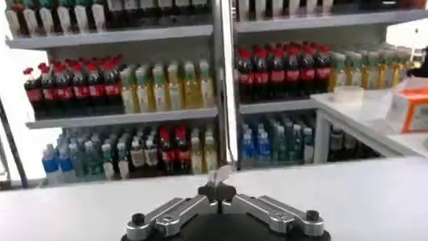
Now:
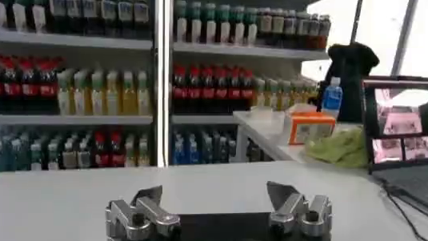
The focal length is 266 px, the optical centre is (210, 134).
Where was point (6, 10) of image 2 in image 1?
[69, 14]
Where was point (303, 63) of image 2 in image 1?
[389, 28]
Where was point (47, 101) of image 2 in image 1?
[113, 100]
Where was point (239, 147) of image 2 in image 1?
[319, 136]
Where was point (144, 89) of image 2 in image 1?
[207, 78]
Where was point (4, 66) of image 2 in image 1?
[72, 70]
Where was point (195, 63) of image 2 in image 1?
[260, 44]
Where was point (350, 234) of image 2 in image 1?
out of view
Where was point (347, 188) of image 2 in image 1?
out of view
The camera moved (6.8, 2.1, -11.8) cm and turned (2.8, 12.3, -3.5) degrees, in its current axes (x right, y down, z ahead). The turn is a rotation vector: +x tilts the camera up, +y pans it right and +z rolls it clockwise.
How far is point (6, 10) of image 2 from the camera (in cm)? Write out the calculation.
Match in image 1: (69, 14)
Lens distortion: small
With the camera's turn undone = (69, 14) rotated by (-2.8, -12.3, 3.5) degrees = (-1, 1)
Parallax in y = 1 − 10 = -9 px, too small to triangulate
Estimated depth ≈ 110.6 cm
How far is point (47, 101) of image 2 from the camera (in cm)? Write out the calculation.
Match in image 1: (113, 100)
Lens distortion: small
With the camera's turn undone = (113, 100) rotated by (-2.8, -12.3, 3.5) degrees = (45, 102)
Parallax in x = 45 − 47 = -2 px, too small to triangulate
Estimated depth ≈ 122.8 cm
